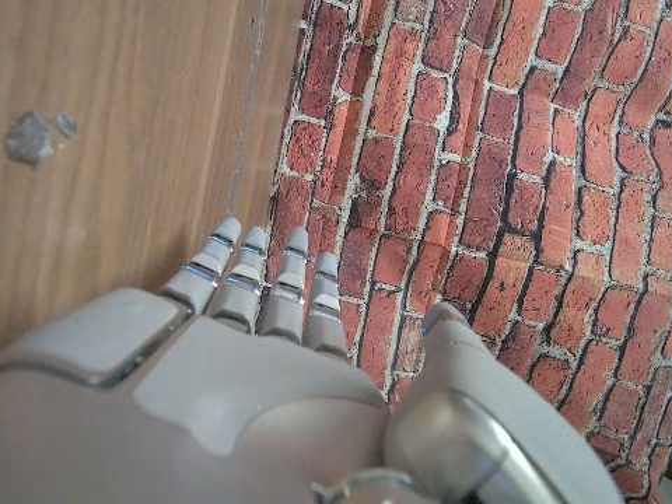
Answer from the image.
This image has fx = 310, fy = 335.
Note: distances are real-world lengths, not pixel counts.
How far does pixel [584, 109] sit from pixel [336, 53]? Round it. Around 19 in, point to point.
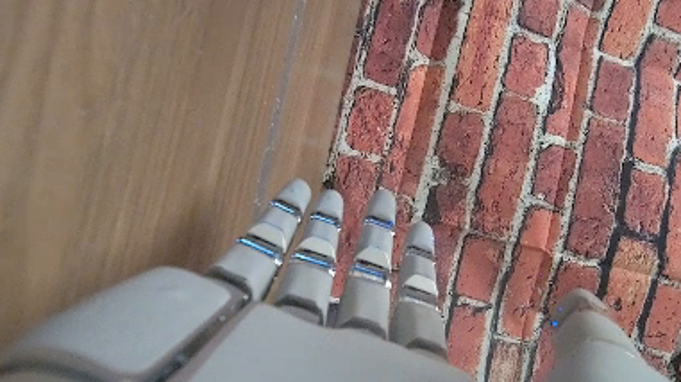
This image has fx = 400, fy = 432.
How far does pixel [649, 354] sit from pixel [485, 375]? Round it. Around 9 in, point to point.
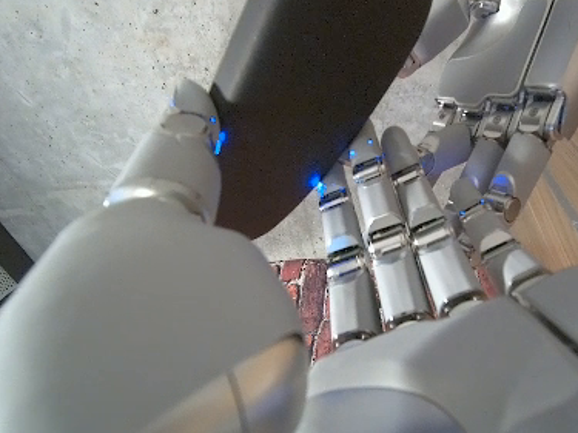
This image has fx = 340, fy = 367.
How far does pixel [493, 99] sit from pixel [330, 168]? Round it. Around 4 in, point to point.
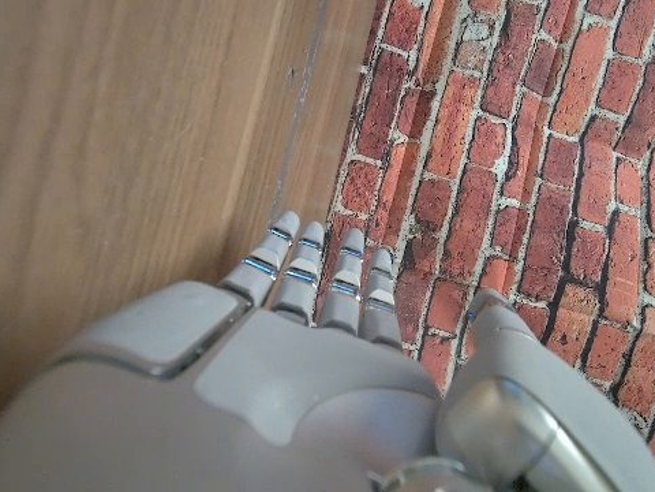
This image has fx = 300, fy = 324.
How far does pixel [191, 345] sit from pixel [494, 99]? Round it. Around 25 in, point to point.
